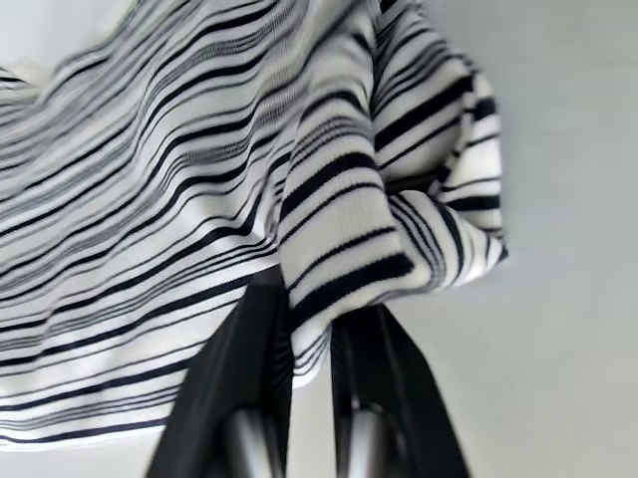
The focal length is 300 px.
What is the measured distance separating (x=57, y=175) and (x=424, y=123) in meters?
0.229

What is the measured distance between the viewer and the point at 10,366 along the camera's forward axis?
0.596ft

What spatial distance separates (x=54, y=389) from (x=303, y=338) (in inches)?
7.54

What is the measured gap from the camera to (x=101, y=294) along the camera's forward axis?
17.0cm

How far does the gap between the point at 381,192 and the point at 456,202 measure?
36mm

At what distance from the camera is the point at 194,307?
0.139 metres

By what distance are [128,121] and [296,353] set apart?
17.6 centimetres

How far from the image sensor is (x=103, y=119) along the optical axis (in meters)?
0.182

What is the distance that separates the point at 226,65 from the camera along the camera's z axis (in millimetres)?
150

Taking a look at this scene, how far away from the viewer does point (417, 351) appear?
0.201 ft

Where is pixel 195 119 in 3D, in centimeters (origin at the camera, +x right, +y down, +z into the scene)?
(-6.2, -6.7, 15.0)

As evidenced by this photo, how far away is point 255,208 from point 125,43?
150 millimetres

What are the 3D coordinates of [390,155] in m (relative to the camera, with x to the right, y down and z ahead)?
(0.023, -0.033, 0.099)

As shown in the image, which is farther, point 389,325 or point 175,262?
point 175,262

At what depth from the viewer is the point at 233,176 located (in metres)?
0.139

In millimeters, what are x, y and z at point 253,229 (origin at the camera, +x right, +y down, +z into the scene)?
(-29, -11, 128)

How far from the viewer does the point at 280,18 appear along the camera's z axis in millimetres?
140

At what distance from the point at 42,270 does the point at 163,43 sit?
16.0 centimetres

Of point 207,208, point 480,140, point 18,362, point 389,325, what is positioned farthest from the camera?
point 18,362

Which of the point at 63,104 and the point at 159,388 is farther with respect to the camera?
the point at 63,104

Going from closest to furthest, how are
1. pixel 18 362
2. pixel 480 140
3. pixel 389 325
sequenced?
pixel 389 325 → pixel 480 140 → pixel 18 362

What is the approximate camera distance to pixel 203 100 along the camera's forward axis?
0.151m

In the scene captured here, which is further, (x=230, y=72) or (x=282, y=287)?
(x=230, y=72)
